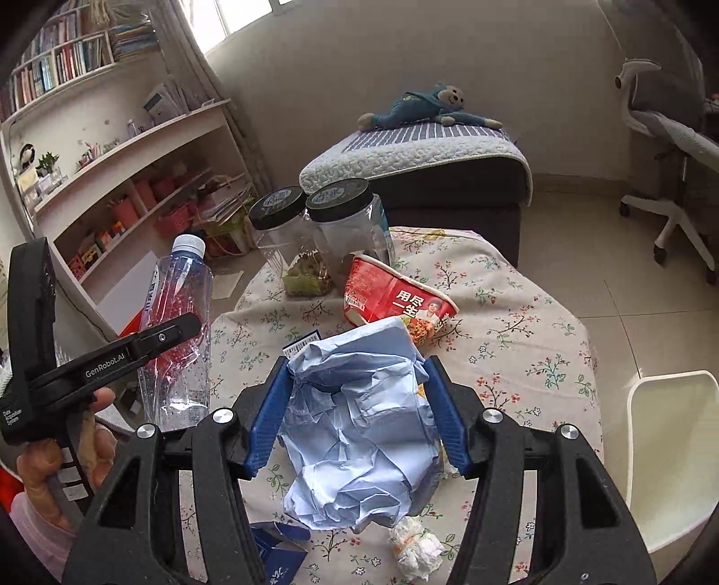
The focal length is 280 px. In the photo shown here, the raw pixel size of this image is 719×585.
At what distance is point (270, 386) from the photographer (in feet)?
0.31

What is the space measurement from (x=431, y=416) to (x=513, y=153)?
0.57 meters

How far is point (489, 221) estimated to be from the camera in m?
0.59

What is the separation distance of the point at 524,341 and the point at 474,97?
1.04m

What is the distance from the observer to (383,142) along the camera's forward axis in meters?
0.64

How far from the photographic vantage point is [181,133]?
800mm

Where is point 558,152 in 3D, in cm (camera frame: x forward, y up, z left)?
(86.0, 61.9, -86.8)

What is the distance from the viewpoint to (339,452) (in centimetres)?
9.5

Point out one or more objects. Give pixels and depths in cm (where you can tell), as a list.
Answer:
- white tissue wad (416, 549)
- blue plush toy (418, 108): 71.7 cm
- dark-blue carton (279, 554)
- office chair (665, 135)
- red noodle cup (396, 306): 33.5 cm
- crumpled pale-blue paper ball (360, 423): 9.6 cm

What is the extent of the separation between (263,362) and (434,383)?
33.3 centimetres

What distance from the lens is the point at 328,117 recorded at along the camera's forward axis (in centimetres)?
105.7

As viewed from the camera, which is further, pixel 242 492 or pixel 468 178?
pixel 468 178

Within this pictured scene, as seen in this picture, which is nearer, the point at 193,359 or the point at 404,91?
the point at 193,359

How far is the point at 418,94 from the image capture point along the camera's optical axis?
27.82 inches

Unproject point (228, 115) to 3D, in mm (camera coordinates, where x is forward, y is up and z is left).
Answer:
(1030, 865, 635)

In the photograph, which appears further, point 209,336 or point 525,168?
point 525,168

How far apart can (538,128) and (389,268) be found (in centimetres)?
108.0

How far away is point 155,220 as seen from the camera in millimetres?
1084
